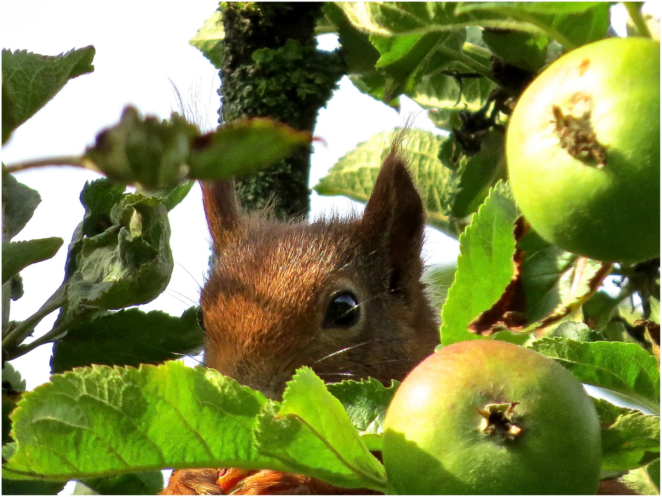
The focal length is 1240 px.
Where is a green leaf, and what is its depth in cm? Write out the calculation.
Location: (481, 264)
Edges: (454, 342), (507, 189)
Span in the image = sqrt((507 - 454)**2 + (342 - 189)**2) = 162 px
Physical span ~ 4.1 cm
Distance from the camera = focal length * physical span / span in the image = 1240 * 4.1 / 162 = 31.4 cm
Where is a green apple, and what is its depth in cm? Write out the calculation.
Location: (593, 151)
Edges: (589, 256), (597, 42)
Span in the image = sqrt((597 - 589)**2 + (256 - 42)**2) = 214 px
Physical span ~ 4.5 cm
Distance from the camera = focal length * physical span / span in the image = 1240 * 4.5 / 214 = 26.1 cm
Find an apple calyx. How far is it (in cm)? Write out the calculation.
Location: (578, 135)
Edges: (554, 105), (604, 166)
Span in the image = sqrt((604 - 554)**2 + (166 - 105)**2) = 79 px
Physical span ~ 1.6 cm
Distance from the camera = focal length * physical span / span in the image = 1240 * 1.6 / 79 = 25.1 cm
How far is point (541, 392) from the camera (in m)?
0.277
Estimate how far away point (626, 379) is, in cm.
31.8
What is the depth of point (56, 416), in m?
0.305
